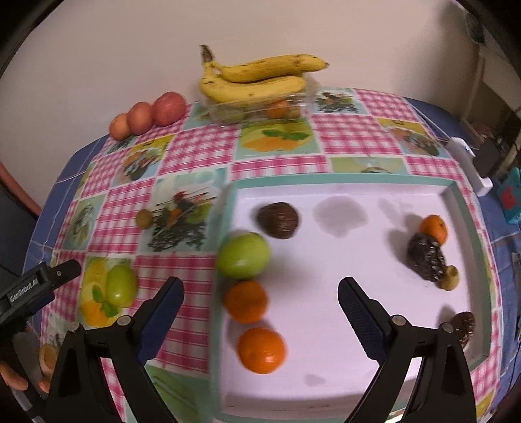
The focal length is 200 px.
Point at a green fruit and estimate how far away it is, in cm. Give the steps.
Pixel: (243, 257)
Endpoints: (216, 267), (269, 247)
Span in the image = √((269 - 216)² + (267 - 247)²) = 57 px
Real span ≈ 4.5 cm
Distance = focal length · real span / span in the image = 200 · 4.5 / 57 = 15.8 cm
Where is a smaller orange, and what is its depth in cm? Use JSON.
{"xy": [246, 298], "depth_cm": 13.9}
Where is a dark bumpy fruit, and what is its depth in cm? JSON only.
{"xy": [426, 259], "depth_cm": 12.6}
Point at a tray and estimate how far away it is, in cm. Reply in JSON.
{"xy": [359, 221], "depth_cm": 18.3}
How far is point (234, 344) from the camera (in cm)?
14.7
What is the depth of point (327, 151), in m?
0.229
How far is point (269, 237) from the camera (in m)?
0.190
